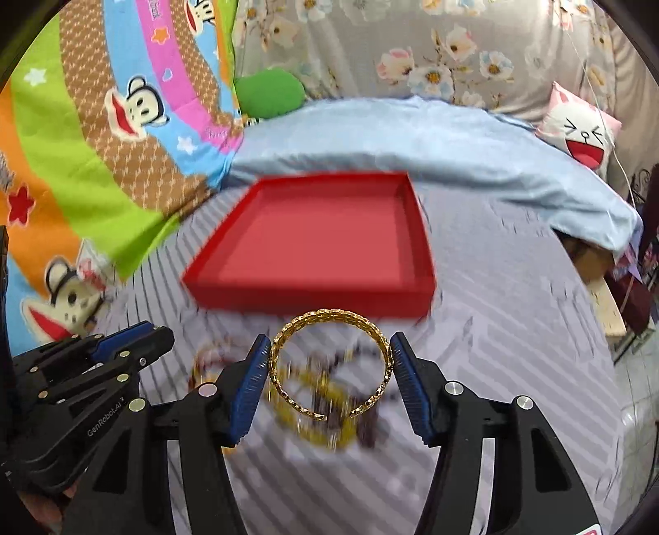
Query: From the camera, how far is the striped grey bed sheet at x=494, y=329?
A. 38 centimetres
B. 20 centimetres
Result: B
Query: Compute the depth of the spot at x=386, y=83 in camera coordinates.
A. 93 centimetres
B. 159 centimetres
C. 54 centimetres
D. 273 centimetres
Result: A
Query: Looking at this photo, what's the depth of the spot at x=423, y=212?
A. 16 centimetres
B. 4 centimetres
C. 8 centimetres
D. 35 centimetres
Result: D
Query: I'd like the distance from the camera to the spot at x=220, y=189.
A. 118 centimetres
B. 244 centimetres
C. 57 centimetres
Result: C
Query: Who's farther from the camera here, the spot at x=289, y=441 or the spot at x=304, y=150?
A. the spot at x=304, y=150
B. the spot at x=289, y=441
Result: A
